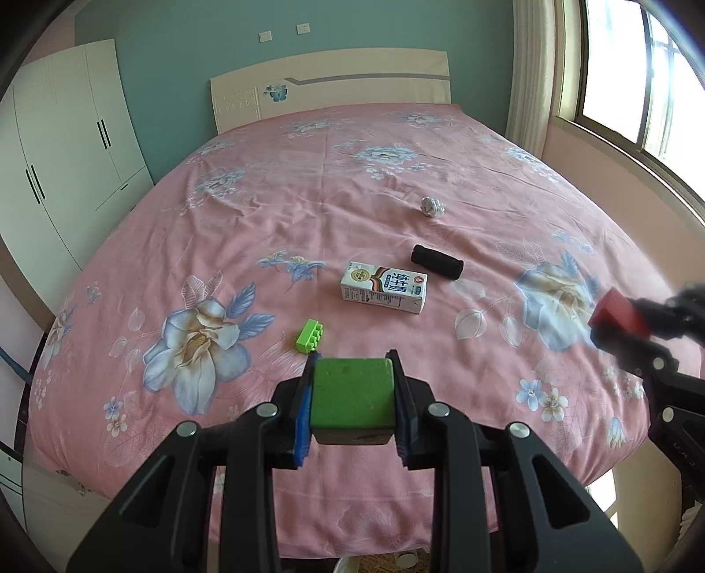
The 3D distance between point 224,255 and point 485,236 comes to 534 mm.
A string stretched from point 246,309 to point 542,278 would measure 514 mm.
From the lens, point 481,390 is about 287 mm away.
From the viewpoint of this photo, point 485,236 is 491 mm away.
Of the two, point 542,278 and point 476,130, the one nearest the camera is point 542,278.
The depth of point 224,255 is 511 mm.
